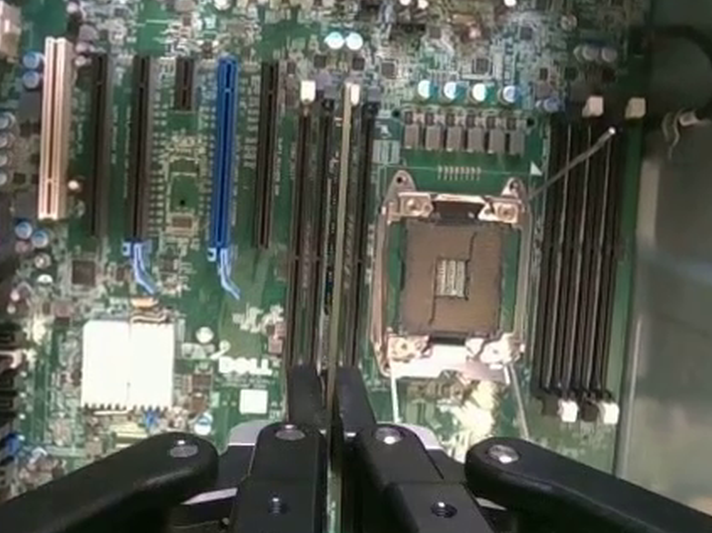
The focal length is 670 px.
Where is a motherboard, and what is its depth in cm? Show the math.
Location: (255, 176)
Edge pixels: (11, 221), (633, 201)
Size in pixels = √((633 − 11)² + (221 − 201)²) = 622 px
Physical size ≈ 30.4 cm
Depth = focal length × physical size ÷ size in pixels = 670 × 30.4 ÷ 622 = 32.7 cm
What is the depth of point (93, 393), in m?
0.323
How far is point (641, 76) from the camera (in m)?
0.322
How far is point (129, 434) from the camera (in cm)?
32.8
